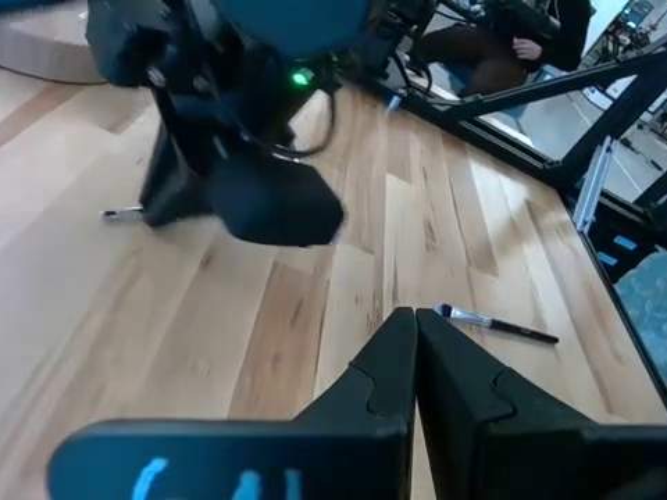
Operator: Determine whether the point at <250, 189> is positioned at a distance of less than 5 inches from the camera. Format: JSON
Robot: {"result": false}
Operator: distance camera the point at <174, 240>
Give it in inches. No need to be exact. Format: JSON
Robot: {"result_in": 12}
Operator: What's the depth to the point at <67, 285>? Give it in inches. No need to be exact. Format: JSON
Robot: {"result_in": 10}
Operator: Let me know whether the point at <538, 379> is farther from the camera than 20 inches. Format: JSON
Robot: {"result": false}
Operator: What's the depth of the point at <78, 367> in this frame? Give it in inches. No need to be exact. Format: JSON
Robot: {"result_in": 9}
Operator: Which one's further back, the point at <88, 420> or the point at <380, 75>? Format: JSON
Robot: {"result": "point at <380, 75>"}
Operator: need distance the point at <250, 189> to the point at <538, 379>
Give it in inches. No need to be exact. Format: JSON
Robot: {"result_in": 11}
